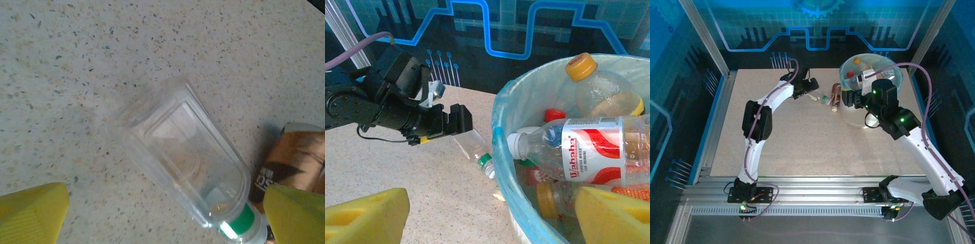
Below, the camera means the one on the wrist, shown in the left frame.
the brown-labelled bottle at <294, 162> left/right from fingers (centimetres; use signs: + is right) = 12.1
